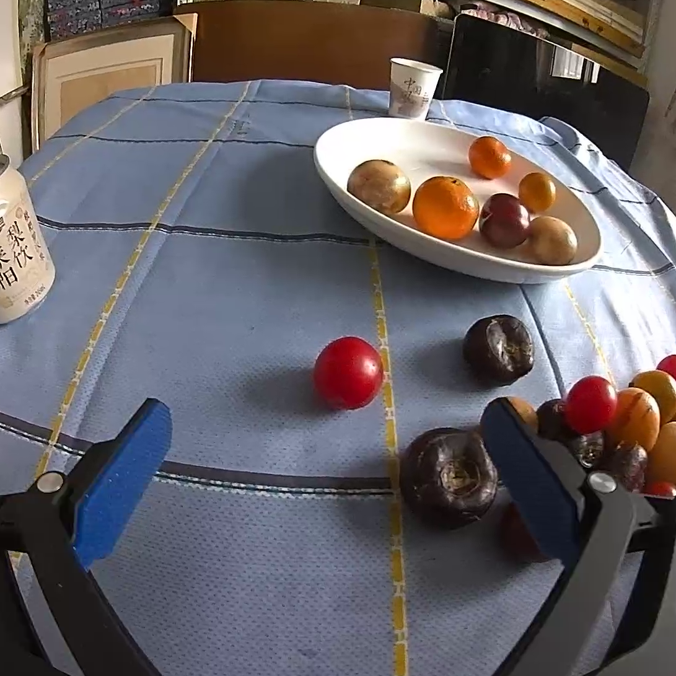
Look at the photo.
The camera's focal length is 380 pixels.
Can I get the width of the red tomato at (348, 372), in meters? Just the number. 0.031
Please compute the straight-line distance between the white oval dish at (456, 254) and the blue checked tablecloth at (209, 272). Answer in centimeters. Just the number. 14.9
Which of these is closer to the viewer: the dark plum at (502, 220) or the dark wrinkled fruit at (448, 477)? dark wrinkled fruit
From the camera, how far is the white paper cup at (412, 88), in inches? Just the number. 17.6
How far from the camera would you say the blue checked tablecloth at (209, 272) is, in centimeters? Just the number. 22.9
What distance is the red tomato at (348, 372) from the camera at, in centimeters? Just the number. 15.8
